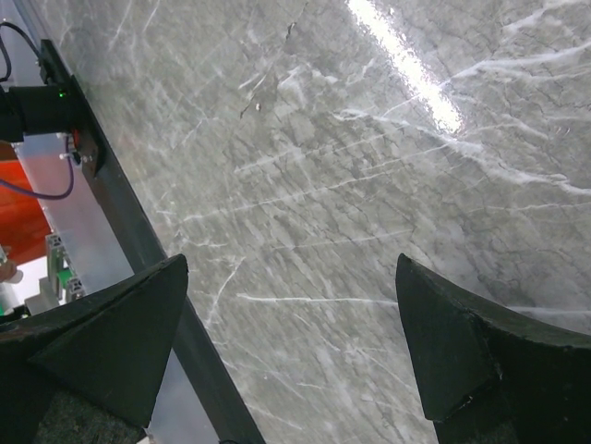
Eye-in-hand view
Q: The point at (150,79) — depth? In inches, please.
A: roughly 13.2 in
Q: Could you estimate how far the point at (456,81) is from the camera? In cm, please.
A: roughly 15.3 cm
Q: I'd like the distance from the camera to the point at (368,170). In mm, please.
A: roughly 197 mm
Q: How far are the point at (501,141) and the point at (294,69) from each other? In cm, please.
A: roughly 12.2 cm
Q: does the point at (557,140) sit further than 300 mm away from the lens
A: no
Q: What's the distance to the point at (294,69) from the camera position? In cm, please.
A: roughly 21.3 cm
